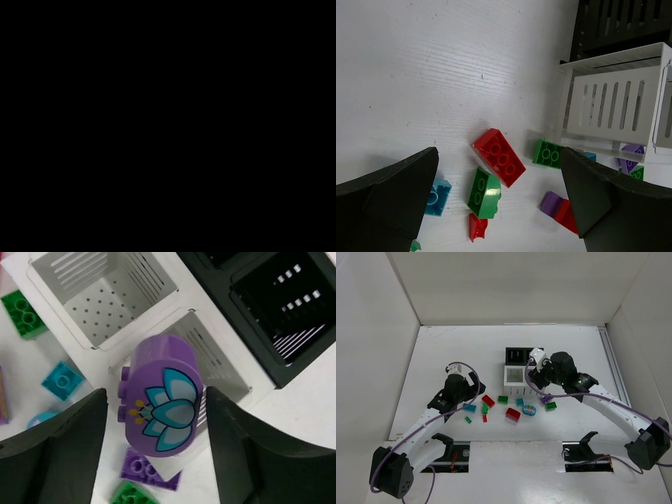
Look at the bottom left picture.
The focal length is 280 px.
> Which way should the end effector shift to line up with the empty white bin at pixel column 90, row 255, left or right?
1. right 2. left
2
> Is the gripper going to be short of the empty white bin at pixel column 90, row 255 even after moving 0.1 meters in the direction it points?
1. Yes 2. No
1
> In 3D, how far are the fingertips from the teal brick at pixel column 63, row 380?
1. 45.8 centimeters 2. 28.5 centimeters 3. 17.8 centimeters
3
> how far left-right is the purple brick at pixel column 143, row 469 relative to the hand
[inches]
left by 0.7 inches
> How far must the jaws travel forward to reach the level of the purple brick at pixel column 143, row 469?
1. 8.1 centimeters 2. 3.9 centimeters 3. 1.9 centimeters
3
